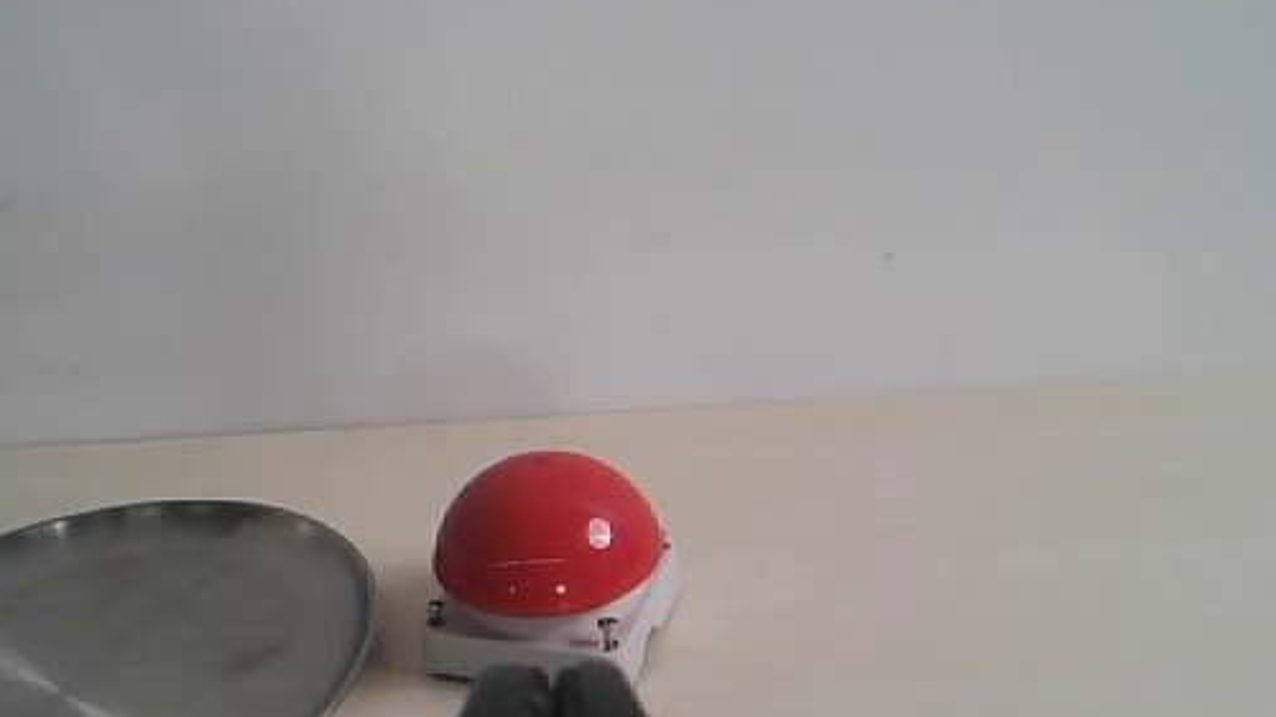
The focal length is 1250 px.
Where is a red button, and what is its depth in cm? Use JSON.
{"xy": [552, 534], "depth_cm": 46.5}
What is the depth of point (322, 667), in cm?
49.6
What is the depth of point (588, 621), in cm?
45.8
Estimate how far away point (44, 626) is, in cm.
55.4
